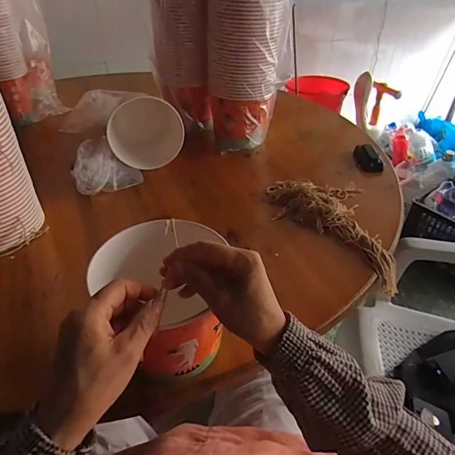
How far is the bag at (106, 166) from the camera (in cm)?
77.8
